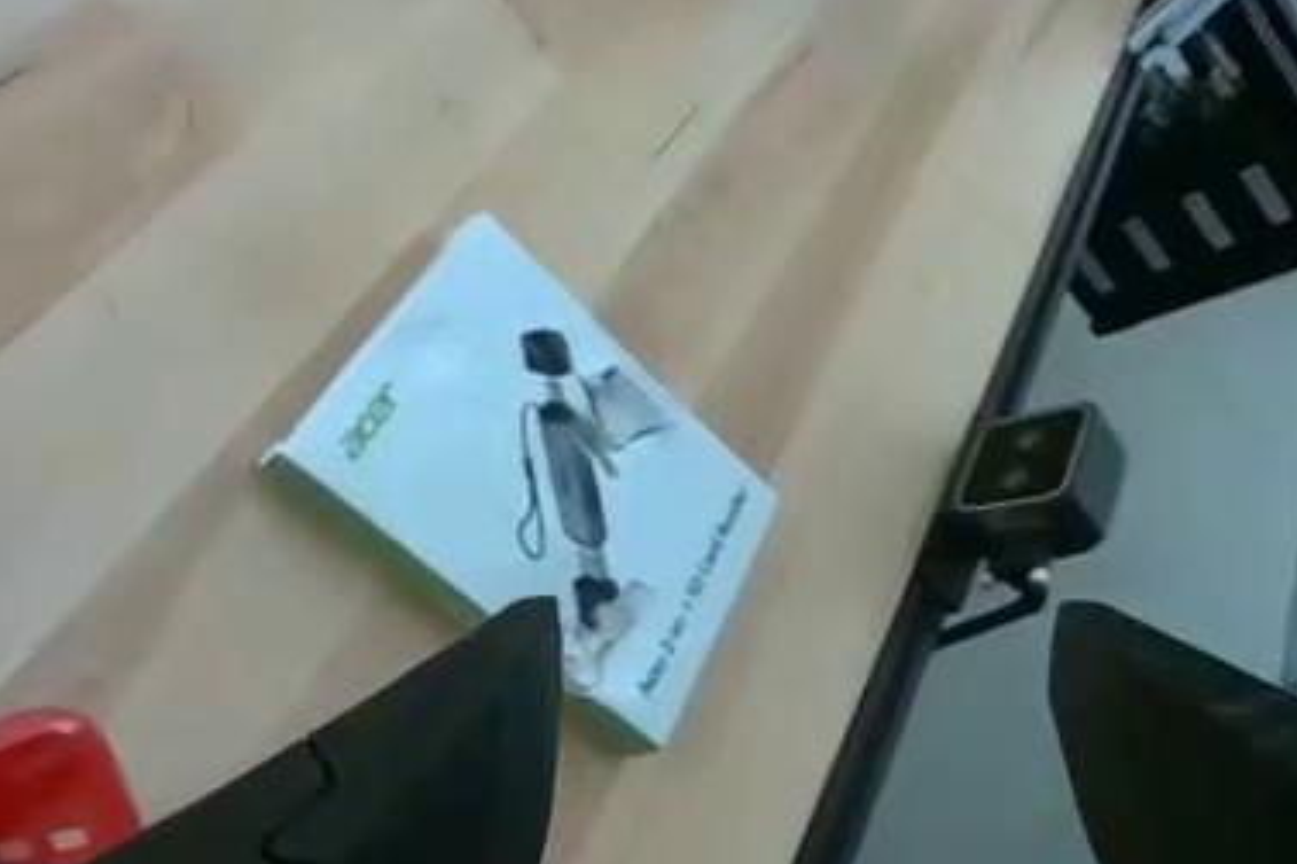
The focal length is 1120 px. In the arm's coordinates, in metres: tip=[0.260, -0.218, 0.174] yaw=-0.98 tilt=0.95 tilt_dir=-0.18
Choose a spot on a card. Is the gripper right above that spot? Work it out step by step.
Card: at (521, 473)
Spot straight below the gripper: (155, 713)
Error right in the image ≈ 0.081 m
Error up in the image ≈ 0.065 m
Image right, in the arm's axes = (cos(yaw), sin(yaw)) = (cos(-0.98), sin(-0.98)) = (0.557, -0.830)
Image up, in the arm's axes = (-sin(yaw), cos(yaw)) = (0.830, 0.557)
Move = error right × image right + error up × image up = 0.081 × (0.557, -0.830) + 0.065 × (0.830, 0.557) = (0.099, -0.031) m
Goal = tip + move = (0.260, -0.218) + (0.099, -0.031) = (0.359, -0.249) m
Distance to move = √(0.099² + (-0.031)²) = 0.104 m
Lined up (within 0.02 m)? 0.104 ≥ 0.02, so no
